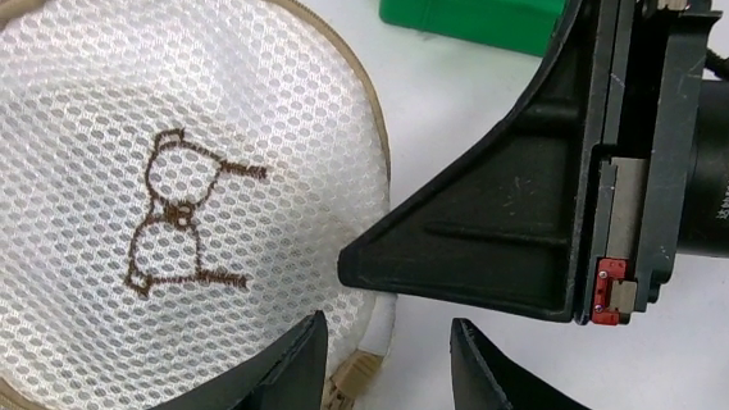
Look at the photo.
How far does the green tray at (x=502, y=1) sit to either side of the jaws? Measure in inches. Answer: I'd say 2.9 in to the right.
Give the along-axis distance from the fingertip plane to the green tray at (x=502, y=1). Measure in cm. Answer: 30.9 cm.
